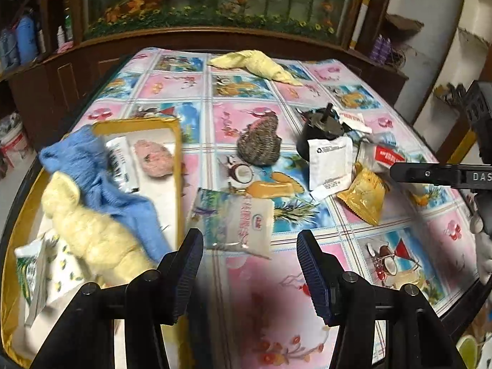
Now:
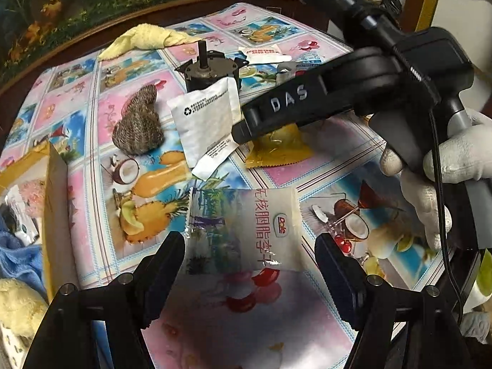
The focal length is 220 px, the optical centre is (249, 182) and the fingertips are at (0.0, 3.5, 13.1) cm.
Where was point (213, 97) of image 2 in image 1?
[336, 147]
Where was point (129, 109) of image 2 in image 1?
[261, 128]
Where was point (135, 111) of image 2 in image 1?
[268, 132]
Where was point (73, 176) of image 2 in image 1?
[186, 156]
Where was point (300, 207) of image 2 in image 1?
[360, 242]
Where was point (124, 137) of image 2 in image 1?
[254, 148]
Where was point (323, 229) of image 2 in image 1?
[370, 260]
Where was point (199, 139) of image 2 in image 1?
[321, 172]
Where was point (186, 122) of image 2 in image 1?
[316, 157]
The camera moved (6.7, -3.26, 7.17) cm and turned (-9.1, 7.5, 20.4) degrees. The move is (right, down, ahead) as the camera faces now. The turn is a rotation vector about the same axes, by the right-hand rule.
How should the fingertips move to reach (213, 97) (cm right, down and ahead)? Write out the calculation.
In image 1: (336, 147)
Lens distortion: too large to triangulate
Depth ≈ 16.6 cm
Right of the camera ≈ -2.9 cm
Down from the camera ≈ -6.9 cm
Offset = (right, down, depth) - fingertips = (-2.9, -6.9, 16.6) - (0.0, 3.5, 13.1) = (-2.9, -10.4, 3.5) cm
Between the fingers? no
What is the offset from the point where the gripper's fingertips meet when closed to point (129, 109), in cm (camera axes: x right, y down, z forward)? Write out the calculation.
In image 1: (261, 128)
Lens distortion: too large to triangulate
Depth ≈ 18.5 cm
Right of the camera ≈ -11.8 cm
Down from the camera ≈ -7.2 cm
Offset = (right, down, depth) - fingertips = (-11.8, -7.2, 18.5) - (0.0, 3.5, 13.1) = (-11.8, -10.7, 5.4) cm
Between the fingers? no
